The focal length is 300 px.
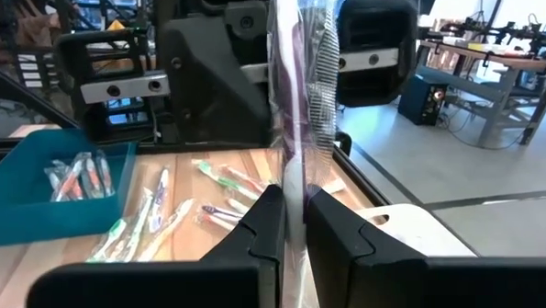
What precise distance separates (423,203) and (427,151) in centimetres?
88.9

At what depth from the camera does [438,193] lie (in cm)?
213.0

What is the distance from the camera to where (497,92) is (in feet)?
9.009

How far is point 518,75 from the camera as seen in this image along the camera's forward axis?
9.048ft

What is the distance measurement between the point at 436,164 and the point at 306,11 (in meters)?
2.786

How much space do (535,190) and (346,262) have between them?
9.714 feet

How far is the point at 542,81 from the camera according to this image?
289.4 cm

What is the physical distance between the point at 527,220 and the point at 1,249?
2550mm

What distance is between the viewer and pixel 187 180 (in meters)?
0.568

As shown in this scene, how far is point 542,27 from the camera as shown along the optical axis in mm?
2860

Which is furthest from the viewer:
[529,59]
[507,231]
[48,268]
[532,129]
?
[532,129]

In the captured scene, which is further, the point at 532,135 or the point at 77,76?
the point at 532,135

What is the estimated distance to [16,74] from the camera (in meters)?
1.499

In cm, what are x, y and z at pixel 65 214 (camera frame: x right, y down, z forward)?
(-27.8, 8.1, 39.8)

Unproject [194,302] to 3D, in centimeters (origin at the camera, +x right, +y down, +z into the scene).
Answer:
(-1.0, 1.8, 3.7)

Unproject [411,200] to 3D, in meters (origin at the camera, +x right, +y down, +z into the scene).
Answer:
(0.938, 0.316, 2.027)

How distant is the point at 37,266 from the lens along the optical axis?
37.5 centimetres

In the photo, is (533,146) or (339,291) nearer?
(339,291)

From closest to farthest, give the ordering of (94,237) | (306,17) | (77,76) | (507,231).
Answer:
(306,17) → (77,76) → (94,237) → (507,231)

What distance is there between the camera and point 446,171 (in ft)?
7.945

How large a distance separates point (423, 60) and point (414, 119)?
781 millimetres

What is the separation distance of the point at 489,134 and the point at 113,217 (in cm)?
335.1
